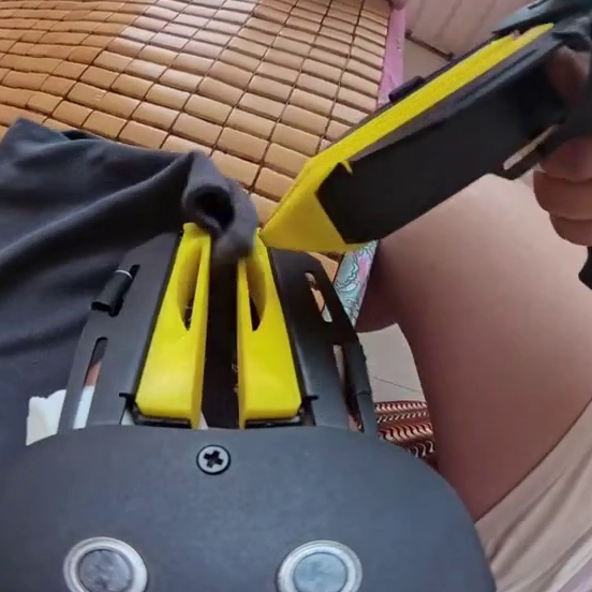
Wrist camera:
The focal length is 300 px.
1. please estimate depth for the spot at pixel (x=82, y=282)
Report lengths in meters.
approx. 0.158 m
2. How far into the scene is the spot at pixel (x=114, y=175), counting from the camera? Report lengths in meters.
approx. 0.168 m
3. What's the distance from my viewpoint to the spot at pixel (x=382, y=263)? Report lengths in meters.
approx. 0.241 m
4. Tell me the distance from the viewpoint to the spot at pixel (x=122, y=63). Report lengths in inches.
approx. 7.2 in
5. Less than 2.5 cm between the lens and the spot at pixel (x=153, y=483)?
no
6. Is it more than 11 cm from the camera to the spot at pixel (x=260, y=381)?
no
